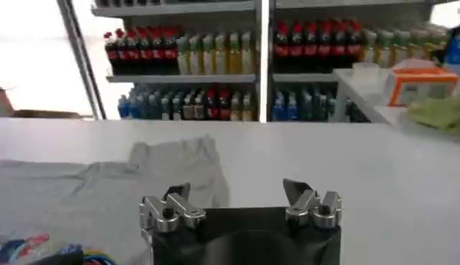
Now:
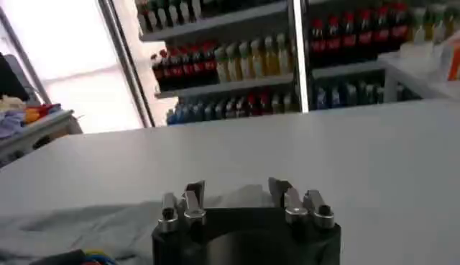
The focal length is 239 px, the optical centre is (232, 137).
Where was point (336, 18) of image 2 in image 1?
[300, 26]
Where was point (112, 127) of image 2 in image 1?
[52, 105]
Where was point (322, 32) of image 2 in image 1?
[286, 38]
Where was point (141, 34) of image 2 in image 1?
[94, 6]
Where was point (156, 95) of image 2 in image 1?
[108, 77]
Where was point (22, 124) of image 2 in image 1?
out of view
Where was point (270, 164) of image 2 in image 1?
[224, 178]
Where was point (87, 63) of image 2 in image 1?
[23, 26]
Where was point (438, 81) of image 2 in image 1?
[382, 105]
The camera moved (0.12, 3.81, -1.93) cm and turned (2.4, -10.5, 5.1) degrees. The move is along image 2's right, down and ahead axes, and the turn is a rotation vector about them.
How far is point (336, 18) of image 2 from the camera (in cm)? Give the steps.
Same point in image 1: (300, 26)
Lens distortion: small
With the camera's turn undone = (300, 26) rotated by (-2.4, 10.5, -5.1) degrees = (338, 23)
Disparity in y = 23 - 18 = 5 px, too small to triangulate
Estimated depth ~ 118.7 cm
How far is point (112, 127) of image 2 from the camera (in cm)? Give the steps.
Same point in image 1: (52, 105)
Lens distortion: small
With the camera's turn undone = (52, 105) rotated by (-2.4, 10.5, -5.1) degrees = (112, 131)
Disparity in y = 131 - 127 = 4 px, too small to triangulate
Estimated depth ~ 267.2 cm
